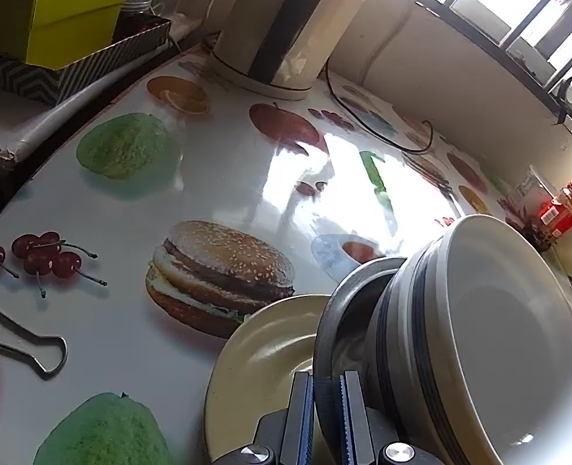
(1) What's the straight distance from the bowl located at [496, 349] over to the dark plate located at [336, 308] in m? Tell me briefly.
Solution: Estimated: 0.075 m.
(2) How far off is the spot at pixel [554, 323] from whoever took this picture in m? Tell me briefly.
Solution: I'd estimate 0.132 m.
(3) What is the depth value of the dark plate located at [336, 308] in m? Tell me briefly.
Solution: 0.126 m or so.
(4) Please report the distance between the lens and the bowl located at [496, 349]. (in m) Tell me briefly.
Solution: Roughly 0.129 m.
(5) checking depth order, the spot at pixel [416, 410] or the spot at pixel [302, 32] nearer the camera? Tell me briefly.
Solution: The spot at pixel [416, 410] is nearer the lens.
